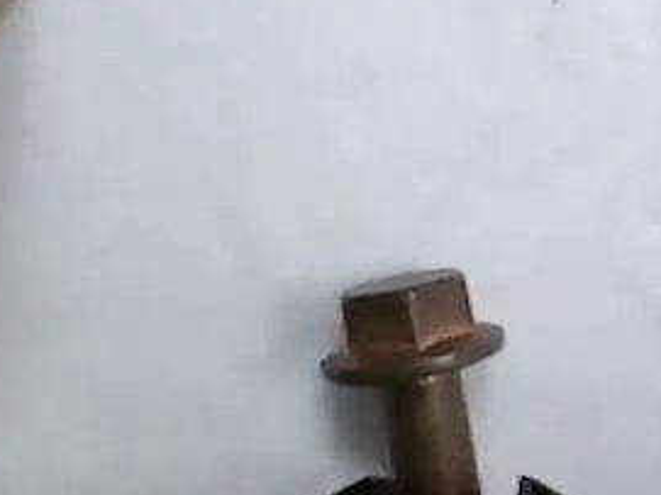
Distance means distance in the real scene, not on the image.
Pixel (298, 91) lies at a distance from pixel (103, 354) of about 40 mm.
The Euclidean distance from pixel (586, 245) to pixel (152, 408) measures 58 mm.
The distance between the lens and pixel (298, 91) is 139 mm.
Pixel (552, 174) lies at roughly 136 mm from the camera.
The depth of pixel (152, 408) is 138 mm.
